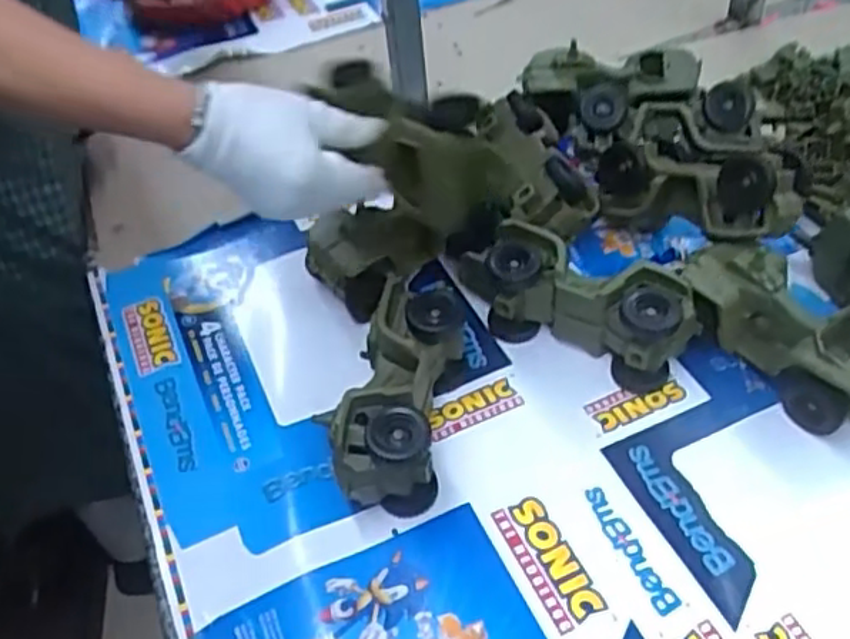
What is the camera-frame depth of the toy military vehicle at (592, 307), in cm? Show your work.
Edges: (460, 256), (686, 345)
Real size parallel to the image plane: about 20.0 cm
Size in the image = sqrt((686 - 460)^2 + (345 - 256)^2) = 243 px
Focal length: about 810 px
Distance = focal length * real size / size in the image = 810 * 20.0 / 243 = 66.7 cm
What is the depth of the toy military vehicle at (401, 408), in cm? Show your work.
Edges: (407, 274), (365, 506)
Real size parallel to the image plane: about 17.9 cm
Size in the image = sqrt((407 - 365)^2 + (506 - 274)^2) = 236 px
Distance = focal length * real size / size in the image = 810 * 17.9 / 236 = 61.4 cm
